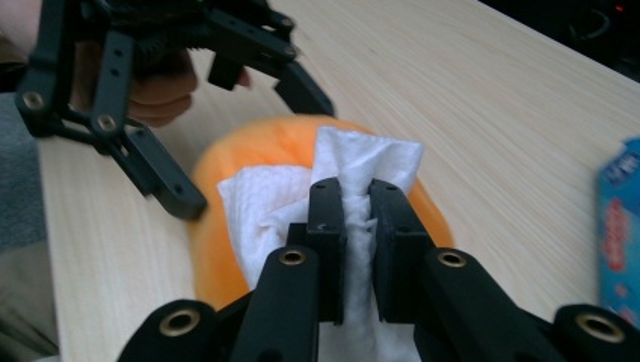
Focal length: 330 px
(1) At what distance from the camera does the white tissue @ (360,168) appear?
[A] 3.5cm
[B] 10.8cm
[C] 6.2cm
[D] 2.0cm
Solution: B
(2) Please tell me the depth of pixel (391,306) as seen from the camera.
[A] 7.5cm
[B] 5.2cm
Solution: A
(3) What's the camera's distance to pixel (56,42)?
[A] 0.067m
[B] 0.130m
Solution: B
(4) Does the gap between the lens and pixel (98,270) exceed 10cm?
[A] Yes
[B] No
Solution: A
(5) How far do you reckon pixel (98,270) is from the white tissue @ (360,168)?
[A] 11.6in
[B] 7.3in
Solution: B
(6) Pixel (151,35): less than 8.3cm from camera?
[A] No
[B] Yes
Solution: A
